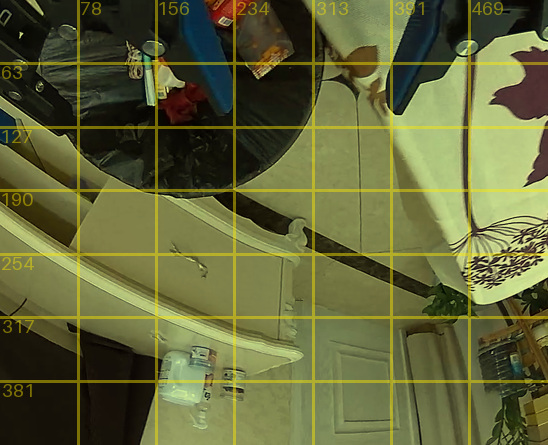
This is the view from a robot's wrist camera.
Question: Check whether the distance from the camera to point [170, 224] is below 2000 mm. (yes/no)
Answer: yes

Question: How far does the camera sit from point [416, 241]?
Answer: 1196 mm

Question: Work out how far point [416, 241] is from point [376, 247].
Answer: 176 mm

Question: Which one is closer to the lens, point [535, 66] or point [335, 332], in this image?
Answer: point [535, 66]

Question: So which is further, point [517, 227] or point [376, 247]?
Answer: point [376, 247]

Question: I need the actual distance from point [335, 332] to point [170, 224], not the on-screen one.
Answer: 1184 mm

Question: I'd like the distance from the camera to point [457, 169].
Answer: 152 mm

